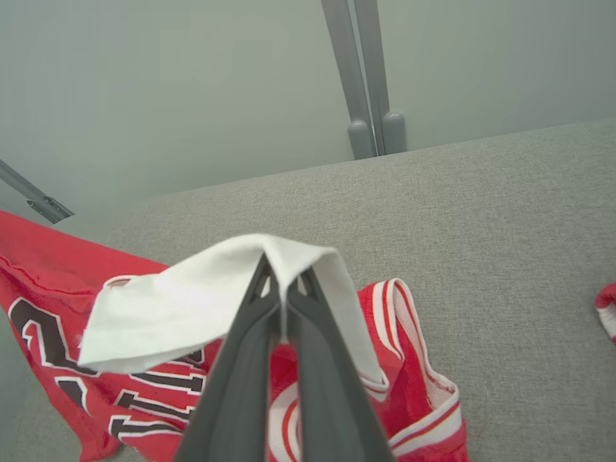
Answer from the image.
Q: Is it the surface at (x=255, y=27) or the surface at (x=519, y=325) that's closer to the camera?
A: surface at (x=519, y=325)
Q: The surface at (x=529, y=142) and the surface at (x=43, y=61): which is further from the camera?
A: surface at (x=43, y=61)
Q: The surface at (x=547, y=92) is it farther from camera than the surface at (x=299, y=162)? True or false?
A: false
Q: Estimate how far the surface at (x=519, y=325) lies from the surface at (x=547, y=92) in the physical scene. (Unit: mm) Just the number.
A: 516
Q: How far away does the surface at (x=472, y=321) sit from the point where this was shot in mm? Just the number.
A: 233
